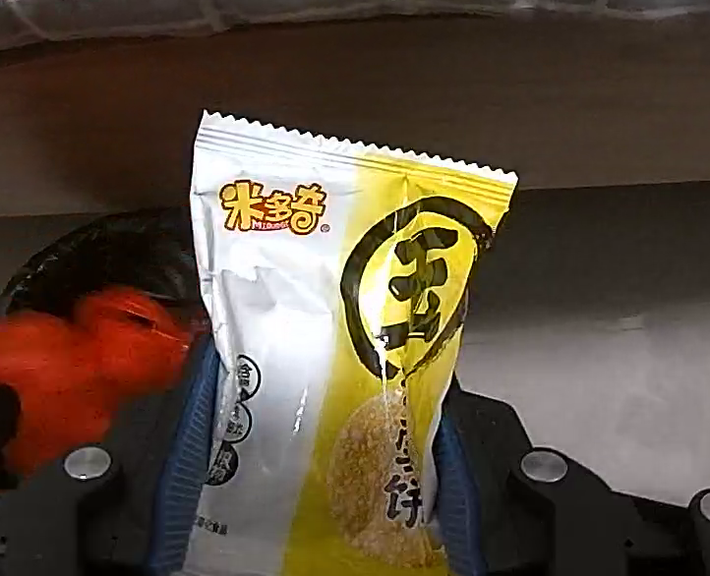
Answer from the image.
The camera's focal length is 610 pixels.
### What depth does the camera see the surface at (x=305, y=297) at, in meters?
0.115 m

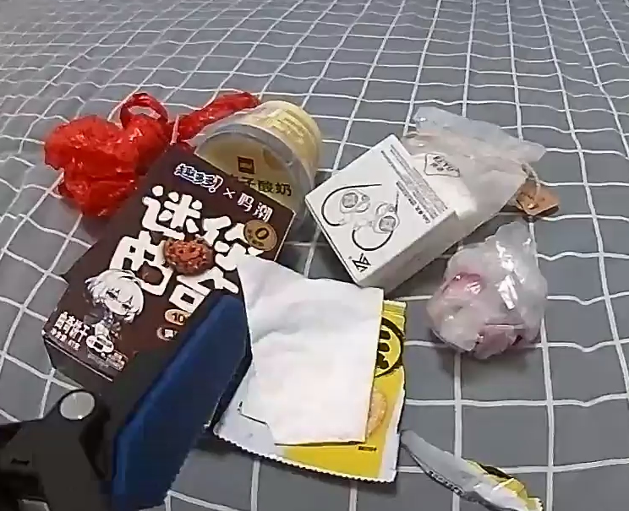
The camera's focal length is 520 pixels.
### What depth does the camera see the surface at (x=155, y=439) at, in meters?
0.085 m

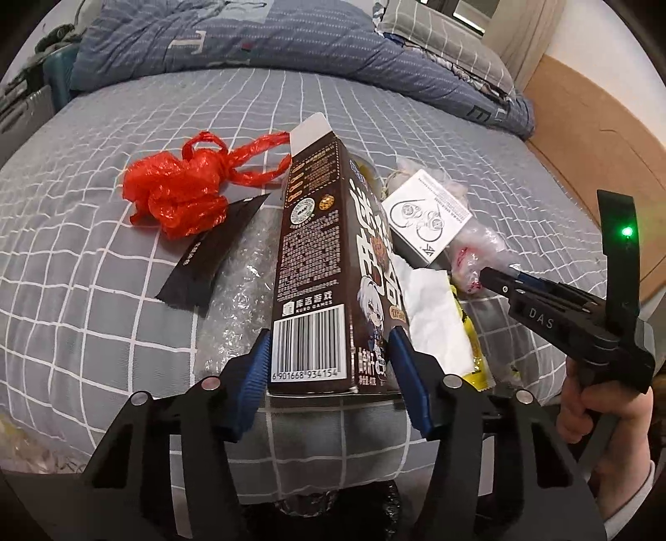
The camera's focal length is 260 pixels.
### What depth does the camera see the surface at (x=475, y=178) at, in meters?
0.420 m

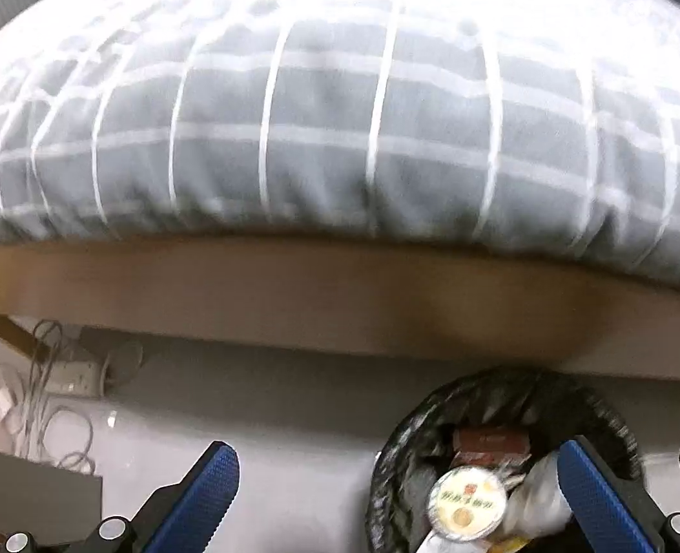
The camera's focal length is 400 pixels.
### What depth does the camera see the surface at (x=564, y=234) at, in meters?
0.160 m

